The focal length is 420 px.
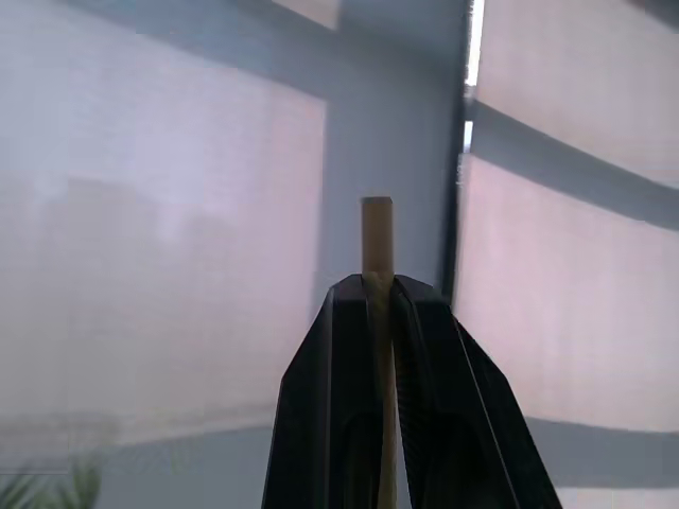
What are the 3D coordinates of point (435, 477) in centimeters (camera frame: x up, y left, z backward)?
(-3.3, -1.4, -6.1)

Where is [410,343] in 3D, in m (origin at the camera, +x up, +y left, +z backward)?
(-0.015, -0.012, -0.072)

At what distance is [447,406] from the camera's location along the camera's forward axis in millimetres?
61

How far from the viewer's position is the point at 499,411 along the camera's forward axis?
62 mm

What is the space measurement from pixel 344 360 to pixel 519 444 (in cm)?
2.8

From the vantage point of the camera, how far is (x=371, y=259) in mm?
101

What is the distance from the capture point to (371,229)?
0.10m

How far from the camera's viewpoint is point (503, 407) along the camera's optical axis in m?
0.06

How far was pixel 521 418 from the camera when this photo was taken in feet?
0.20

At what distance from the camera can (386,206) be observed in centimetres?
10.5

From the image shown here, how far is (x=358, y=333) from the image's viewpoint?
0.07m

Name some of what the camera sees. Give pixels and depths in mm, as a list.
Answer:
- single wooden chopstick (378, 240): 102 mm
